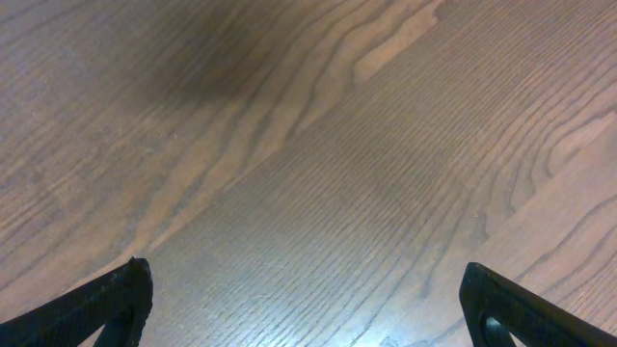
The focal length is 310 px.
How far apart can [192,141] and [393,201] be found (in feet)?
0.58

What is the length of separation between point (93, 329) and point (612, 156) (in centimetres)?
41.5

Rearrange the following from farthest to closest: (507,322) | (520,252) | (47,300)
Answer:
(520,252)
(47,300)
(507,322)

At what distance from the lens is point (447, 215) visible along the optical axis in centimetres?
27.6

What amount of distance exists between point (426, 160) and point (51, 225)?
31.3 cm

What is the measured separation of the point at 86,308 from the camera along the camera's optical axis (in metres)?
0.07

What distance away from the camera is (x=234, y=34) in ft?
0.88

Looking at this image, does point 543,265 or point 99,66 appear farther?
point 543,265

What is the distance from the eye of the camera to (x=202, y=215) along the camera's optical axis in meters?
0.26

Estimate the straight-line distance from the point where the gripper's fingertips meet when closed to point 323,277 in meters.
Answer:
0.17

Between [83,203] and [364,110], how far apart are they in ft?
0.80

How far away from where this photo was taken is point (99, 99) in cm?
25.3

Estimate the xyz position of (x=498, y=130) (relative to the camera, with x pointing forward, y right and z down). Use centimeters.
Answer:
(28.7, 17.9, -3.8)

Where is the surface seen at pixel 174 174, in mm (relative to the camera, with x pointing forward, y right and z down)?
(255, -107, 2)

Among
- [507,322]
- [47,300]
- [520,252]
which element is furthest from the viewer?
[520,252]

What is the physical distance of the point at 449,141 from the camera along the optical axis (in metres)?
0.28

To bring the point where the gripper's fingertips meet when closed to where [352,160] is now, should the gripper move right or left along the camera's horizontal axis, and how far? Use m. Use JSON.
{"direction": "right", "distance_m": 0.040}

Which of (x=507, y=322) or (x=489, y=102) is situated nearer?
(x=507, y=322)

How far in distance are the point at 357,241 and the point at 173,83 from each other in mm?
204

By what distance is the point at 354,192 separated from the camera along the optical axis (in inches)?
10.58

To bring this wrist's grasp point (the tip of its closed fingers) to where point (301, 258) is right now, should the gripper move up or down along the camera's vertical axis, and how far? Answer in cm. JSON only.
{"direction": "down", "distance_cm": 3.7}

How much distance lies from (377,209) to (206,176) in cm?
14.6

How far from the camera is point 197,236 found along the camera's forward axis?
0.25 meters

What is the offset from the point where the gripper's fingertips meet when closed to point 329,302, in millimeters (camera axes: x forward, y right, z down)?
(165, 20, 73)

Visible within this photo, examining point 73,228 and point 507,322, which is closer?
point 507,322

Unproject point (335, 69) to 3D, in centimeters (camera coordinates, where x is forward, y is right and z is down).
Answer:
(27.6, 2.7, -9.0)

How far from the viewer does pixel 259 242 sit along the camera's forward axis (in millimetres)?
257
